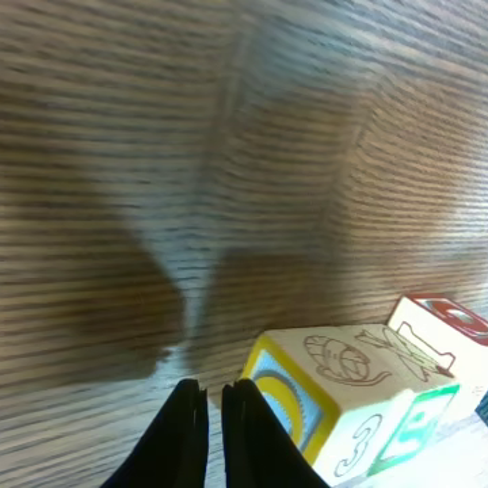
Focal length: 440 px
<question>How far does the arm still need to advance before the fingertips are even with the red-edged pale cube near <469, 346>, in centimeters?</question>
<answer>That'd be 3.3 cm.</answer>
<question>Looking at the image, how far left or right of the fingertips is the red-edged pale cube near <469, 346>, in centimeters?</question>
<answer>7.4 cm to the right, more or less.</answer>
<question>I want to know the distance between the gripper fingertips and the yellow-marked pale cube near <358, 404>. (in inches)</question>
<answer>approx 1.3 in</answer>
